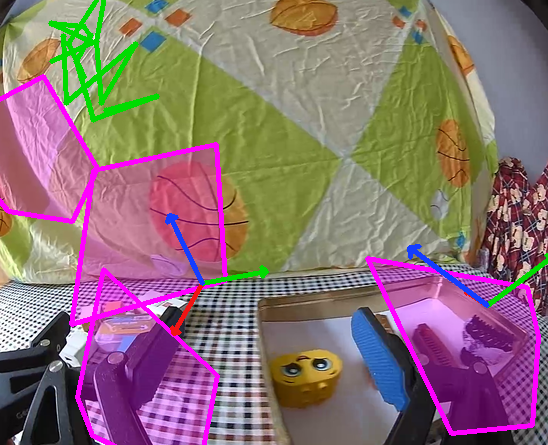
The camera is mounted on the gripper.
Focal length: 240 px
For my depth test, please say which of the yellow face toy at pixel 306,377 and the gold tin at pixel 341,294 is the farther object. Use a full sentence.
Of the pair the yellow face toy at pixel 306,377 and the gold tin at pixel 341,294, the one farther out is the gold tin.
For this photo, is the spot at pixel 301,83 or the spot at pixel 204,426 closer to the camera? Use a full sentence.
Between the spot at pixel 301,83 and the spot at pixel 204,426, the one that comes first in depth is the spot at pixel 204,426.
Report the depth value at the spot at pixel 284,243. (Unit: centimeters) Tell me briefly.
The spot at pixel 284,243 sits 38.3 cm from the camera.
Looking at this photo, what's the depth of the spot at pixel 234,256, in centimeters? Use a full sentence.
The depth at the spot at pixel 234,256 is 37.3 cm.
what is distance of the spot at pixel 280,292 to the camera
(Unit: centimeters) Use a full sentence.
In camera coordinates, the spot at pixel 280,292 has a depth of 37.1 cm.
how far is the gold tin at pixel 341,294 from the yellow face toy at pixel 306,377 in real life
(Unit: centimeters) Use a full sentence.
The direct distance between the yellow face toy at pixel 306,377 and the gold tin at pixel 341,294 works out to 13.7 cm.
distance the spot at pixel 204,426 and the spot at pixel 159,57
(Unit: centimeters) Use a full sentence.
The vector from the spot at pixel 204,426 to the spot at pixel 159,57 has a length of 48.4 cm.
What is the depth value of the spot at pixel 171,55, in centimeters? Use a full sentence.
The spot at pixel 171,55 lies at roughly 28.7 cm from the camera.
